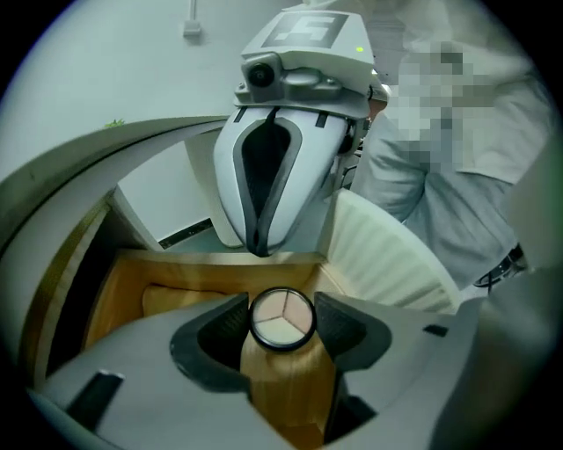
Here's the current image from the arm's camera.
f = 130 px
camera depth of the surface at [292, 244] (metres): 0.922
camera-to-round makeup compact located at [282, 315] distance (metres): 0.070
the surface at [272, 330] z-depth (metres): 0.065
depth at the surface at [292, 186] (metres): 0.098
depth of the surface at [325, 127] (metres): 0.092
